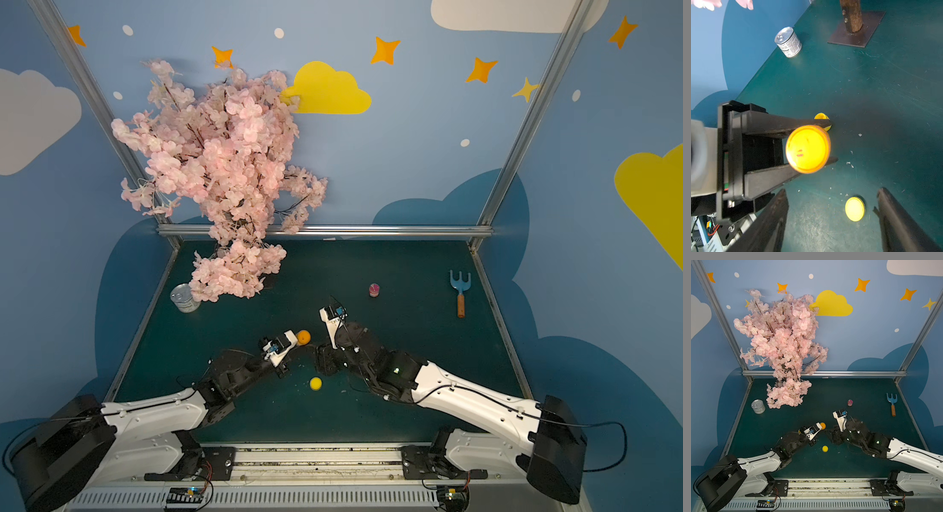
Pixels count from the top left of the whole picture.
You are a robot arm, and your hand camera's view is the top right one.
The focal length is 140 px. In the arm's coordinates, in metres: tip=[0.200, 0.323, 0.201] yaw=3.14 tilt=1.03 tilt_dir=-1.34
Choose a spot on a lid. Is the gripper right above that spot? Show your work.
Lid: at (808, 149)
Spot straight below the gripper: (869, 204)
Offset right in the image ≈ -0.012 m
Offset up in the image ≈ 0.030 m
Image right, in the arm's axes = (cos(yaw), sin(yaw)) = (cos(3.14), sin(3.14)) = (-1.000, 0.002)
Image up, in the arm's axes = (-sin(yaw), cos(yaw)) = (-0.002, -1.000)
Move = offset right * image right + offset up * image up = -0.012 * (-1.000, 0.002) + 0.030 * (-0.002, -1.000) = (0.012, -0.030) m
Goal = tip + move = (0.200, 0.323) + (0.012, -0.030) = (0.212, 0.293) m
Distance to move = sqrt(0.012^2 + (-0.030)^2) = 0.032 m
Lined up (within 0.02 m)? 0.032 >= 0.02, so no
